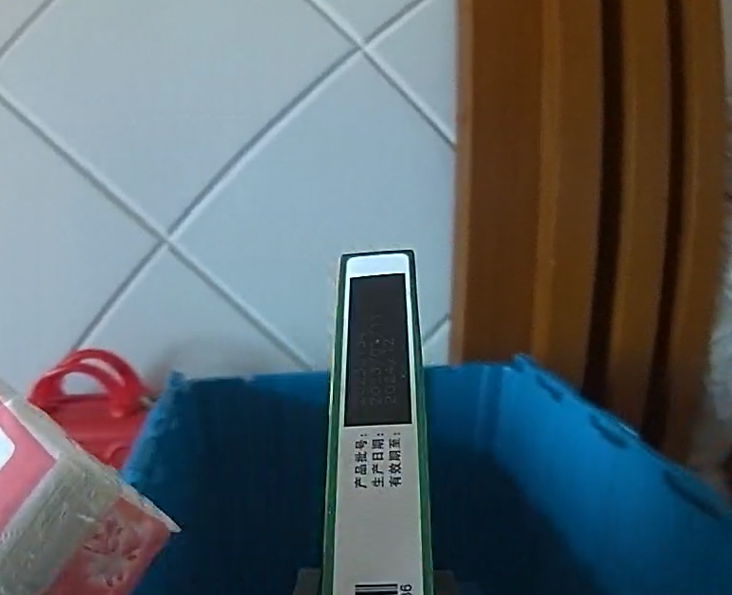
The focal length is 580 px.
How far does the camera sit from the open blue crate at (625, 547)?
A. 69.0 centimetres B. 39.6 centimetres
B
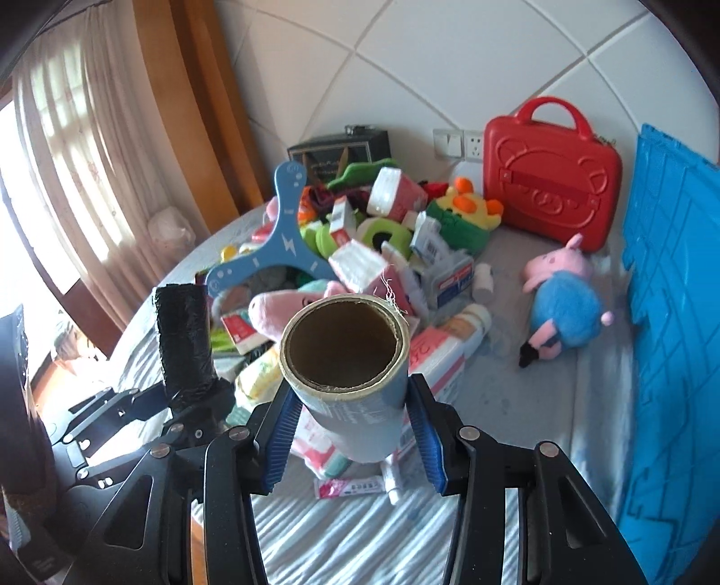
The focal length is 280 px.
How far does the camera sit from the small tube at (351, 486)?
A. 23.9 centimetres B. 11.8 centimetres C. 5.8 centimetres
A
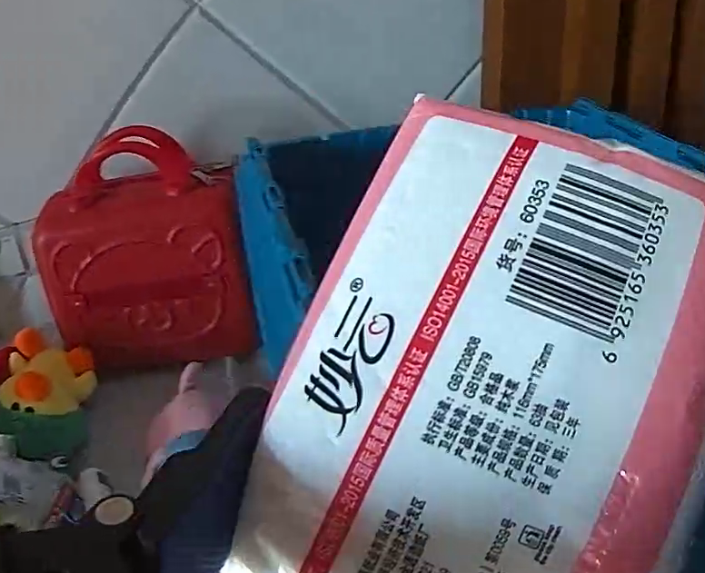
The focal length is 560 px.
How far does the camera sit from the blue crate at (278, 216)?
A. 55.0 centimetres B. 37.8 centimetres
B
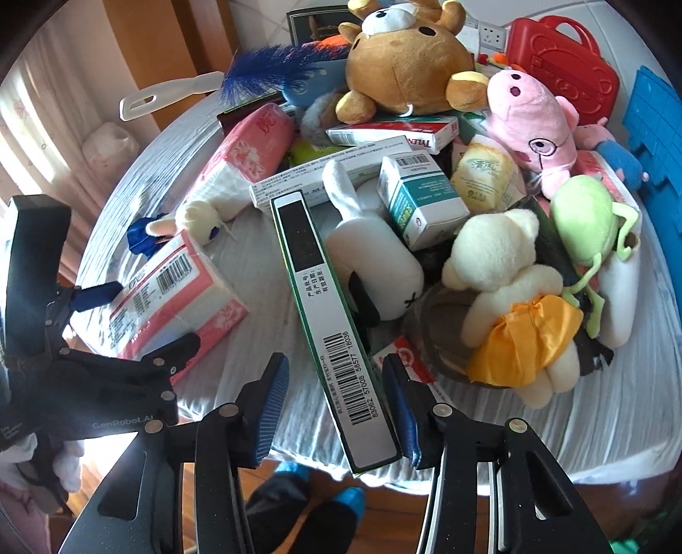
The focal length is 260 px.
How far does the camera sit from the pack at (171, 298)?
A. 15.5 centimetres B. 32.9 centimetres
A
